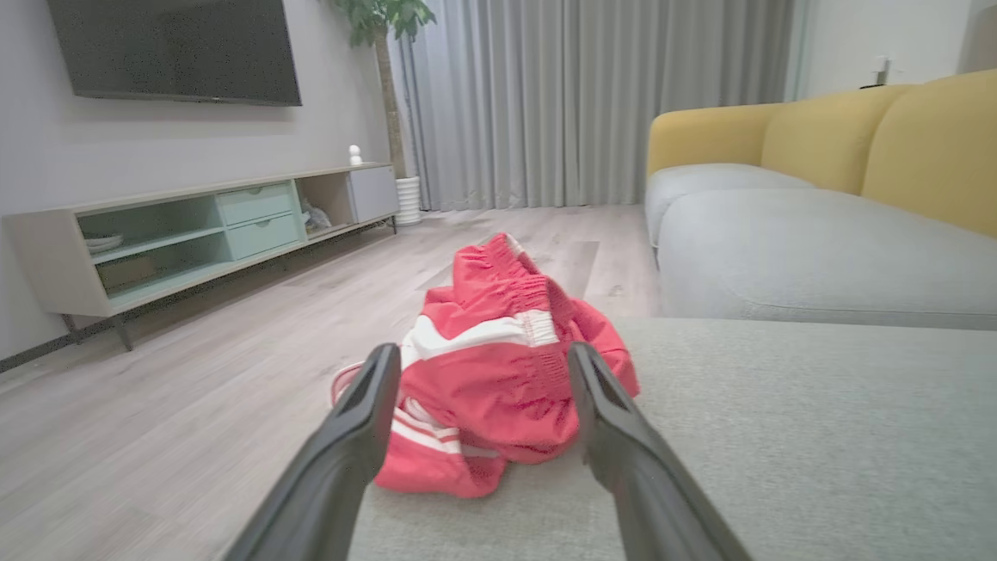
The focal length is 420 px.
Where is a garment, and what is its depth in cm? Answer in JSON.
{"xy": [491, 376], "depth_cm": 24.2}
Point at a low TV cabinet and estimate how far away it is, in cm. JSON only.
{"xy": [192, 231], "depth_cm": 177.0}
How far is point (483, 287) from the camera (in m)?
0.294
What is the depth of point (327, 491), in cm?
6.7
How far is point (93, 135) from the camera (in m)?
1.566
